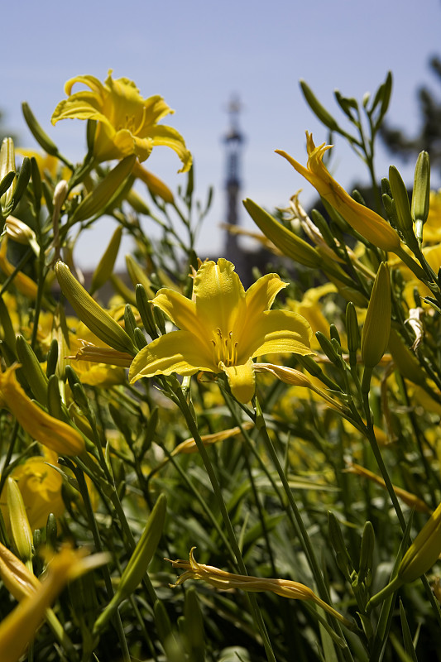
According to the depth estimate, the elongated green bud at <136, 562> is 40.2 centimeters from the camera.
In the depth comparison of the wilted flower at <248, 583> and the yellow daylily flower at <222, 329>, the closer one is the wilted flower.
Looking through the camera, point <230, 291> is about 51.2 centimeters away.
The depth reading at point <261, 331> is 50.1 centimeters.
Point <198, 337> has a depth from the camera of 50.4 centimeters.
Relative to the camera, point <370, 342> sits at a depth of 47.8 centimeters.
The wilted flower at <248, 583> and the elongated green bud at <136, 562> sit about 5.9 centimeters from each other.
